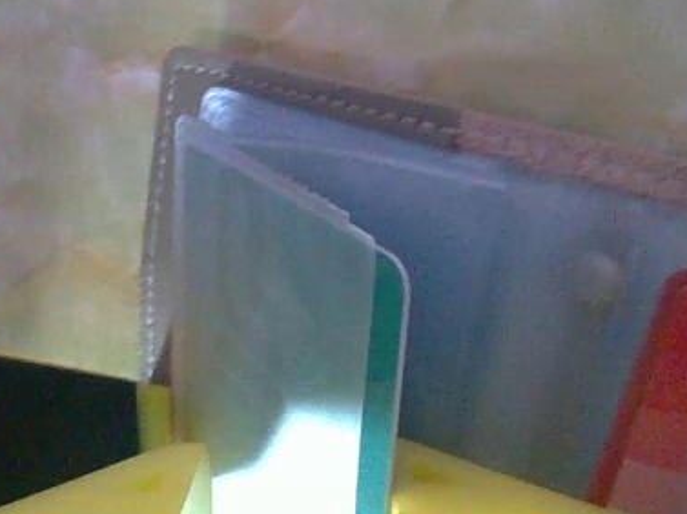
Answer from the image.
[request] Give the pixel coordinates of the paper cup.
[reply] I don't see a paper cup.
[request] Camera distance of the grey card holder near x=542, y=150 (millimetres)?
[reply] Around 92 mm.
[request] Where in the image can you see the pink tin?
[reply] No pink tin in view, so I can't say.
[request] How far from the camera would you say the teal-edged card near x=378, y=414 is (millimetres)?
[reply] 81 mm from the camera.
